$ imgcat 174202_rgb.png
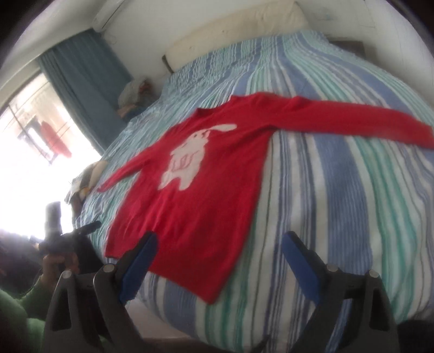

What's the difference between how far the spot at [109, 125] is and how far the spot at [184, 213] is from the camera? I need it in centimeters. 142.3 cm
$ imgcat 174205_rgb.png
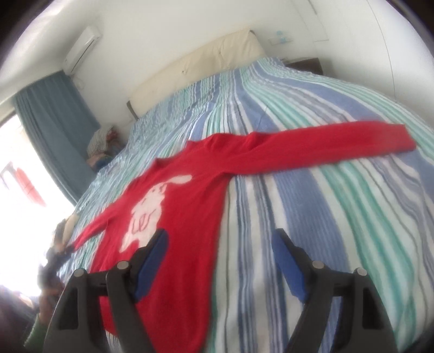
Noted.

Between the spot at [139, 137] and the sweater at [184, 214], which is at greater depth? the spot at [139, 137]
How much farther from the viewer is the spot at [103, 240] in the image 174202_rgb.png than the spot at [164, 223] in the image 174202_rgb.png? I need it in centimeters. 8.4 cm
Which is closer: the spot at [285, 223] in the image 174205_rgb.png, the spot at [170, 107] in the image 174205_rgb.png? the spot at [285, 223] in the image 174205_rgb.png
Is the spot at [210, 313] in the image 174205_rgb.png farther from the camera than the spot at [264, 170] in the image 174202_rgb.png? nope
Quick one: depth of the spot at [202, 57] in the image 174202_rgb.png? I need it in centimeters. 130.9 cm
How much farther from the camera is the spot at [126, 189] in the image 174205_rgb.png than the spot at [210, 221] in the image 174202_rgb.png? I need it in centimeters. 27.4 cm
